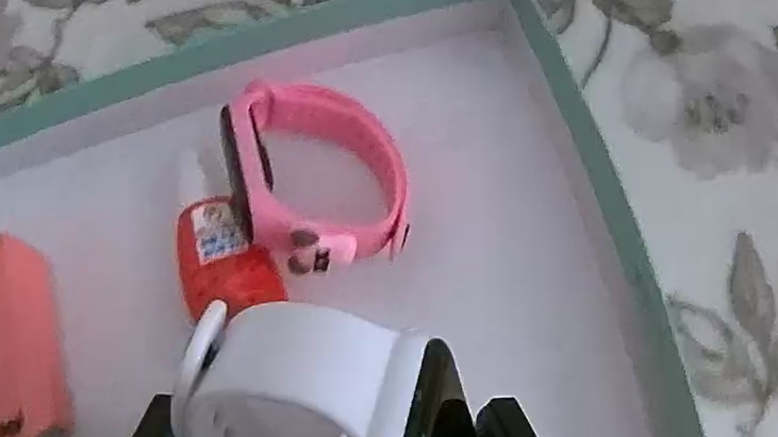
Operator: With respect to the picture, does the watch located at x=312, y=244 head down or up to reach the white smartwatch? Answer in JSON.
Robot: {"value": "down"}
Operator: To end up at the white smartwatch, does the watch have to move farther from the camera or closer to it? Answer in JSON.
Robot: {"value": "closer"}
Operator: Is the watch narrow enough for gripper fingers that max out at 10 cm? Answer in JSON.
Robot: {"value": true}
